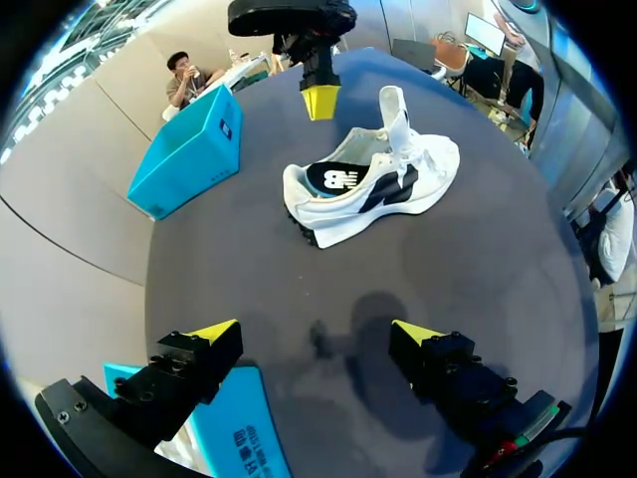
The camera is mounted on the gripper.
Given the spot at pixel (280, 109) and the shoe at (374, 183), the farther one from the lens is the spot at pixel (280, 109).
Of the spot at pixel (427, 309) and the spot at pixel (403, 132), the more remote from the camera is the spot at pixel (427, 309).
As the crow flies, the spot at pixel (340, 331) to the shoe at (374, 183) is 18.8 cm.
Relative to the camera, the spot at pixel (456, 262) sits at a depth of 24.4 cm.
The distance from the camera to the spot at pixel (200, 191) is 46.3 cm.
